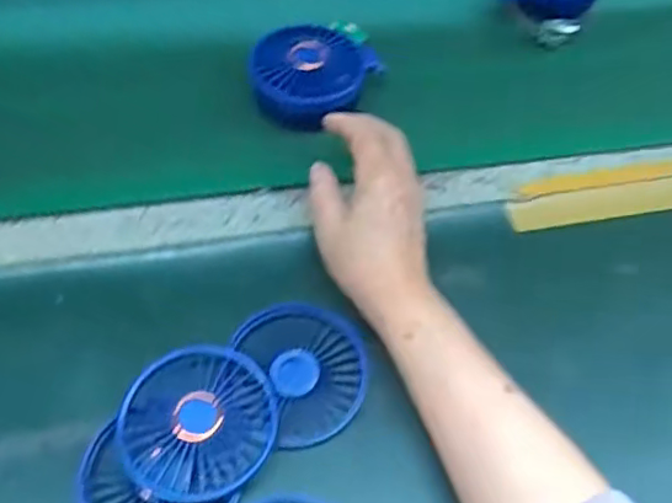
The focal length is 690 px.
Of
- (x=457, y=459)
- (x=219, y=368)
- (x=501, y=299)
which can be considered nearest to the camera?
(x=457, y=459)

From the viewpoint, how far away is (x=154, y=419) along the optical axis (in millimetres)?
389

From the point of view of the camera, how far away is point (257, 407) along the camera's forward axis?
398 mm

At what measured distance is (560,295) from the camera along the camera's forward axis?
0.470 meters

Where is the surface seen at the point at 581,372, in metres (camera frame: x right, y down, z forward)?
(0.160, 0.078, 0.446)

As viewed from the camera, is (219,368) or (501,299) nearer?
(219,368)

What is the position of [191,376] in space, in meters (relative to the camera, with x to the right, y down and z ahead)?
(-0.083, 0.072, 0.397)

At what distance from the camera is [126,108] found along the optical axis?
1.035 m

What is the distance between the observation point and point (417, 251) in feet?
1.410

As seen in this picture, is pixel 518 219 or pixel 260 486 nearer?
pixel 260 486

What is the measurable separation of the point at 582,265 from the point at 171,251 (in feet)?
0.930

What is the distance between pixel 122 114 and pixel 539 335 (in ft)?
2.545

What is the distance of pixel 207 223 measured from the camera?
0.477 m

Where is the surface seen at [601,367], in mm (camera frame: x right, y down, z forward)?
(173, 75, 447)

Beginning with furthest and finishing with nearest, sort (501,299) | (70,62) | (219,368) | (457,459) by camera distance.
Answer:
(70,62) → (501,299) → (219,368) → (457,459)

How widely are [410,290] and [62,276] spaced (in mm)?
233

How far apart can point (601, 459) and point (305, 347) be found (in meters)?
0.194

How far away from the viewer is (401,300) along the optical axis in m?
0.400

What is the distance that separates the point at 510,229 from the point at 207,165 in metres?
0.700

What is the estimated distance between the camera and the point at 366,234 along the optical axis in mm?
418

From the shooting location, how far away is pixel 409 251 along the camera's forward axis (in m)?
0.423

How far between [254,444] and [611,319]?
25.0 centimetres

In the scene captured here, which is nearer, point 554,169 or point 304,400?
point 304,400
